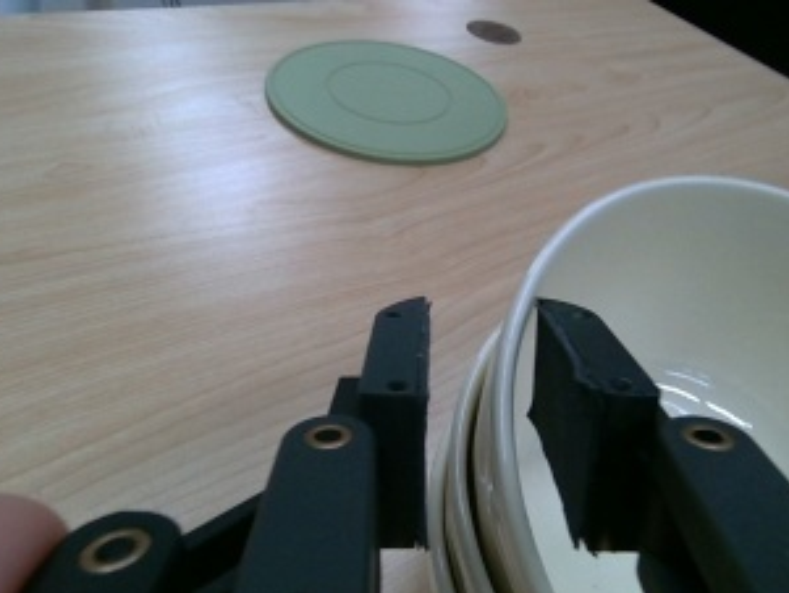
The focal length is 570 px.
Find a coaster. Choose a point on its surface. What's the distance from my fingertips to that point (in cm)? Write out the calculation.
Where the fingertips would meet: pixel (481, 353), depth ≈ 11.4 cm
Coaster: pixel (381, 98), depth ≈ 37.1 cm
Ahead = object depth − fingertip depth = 37.1 − 11.4 = 25.7 cm
Right of the fingertips ≈ -4.3 cm
Down from the fingertips ≈ -14.9 cm
Straight-line distance = √(ahead² + right² + down²) = √(25.7² + (-4.3)² + (-14.9)²) = 30.0 cm
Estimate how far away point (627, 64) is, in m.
0.496
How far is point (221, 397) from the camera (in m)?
0.211
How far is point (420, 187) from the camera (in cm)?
31.9
